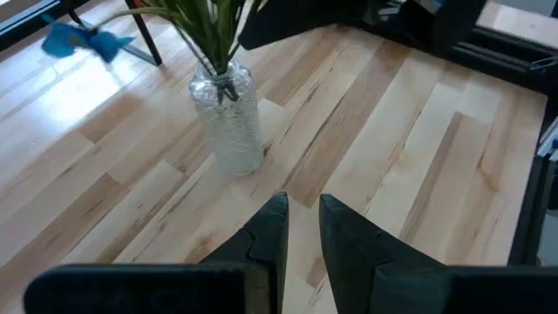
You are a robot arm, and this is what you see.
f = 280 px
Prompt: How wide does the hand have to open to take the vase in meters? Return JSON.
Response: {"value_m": 0.052}

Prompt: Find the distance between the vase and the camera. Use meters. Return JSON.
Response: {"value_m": 0.223}

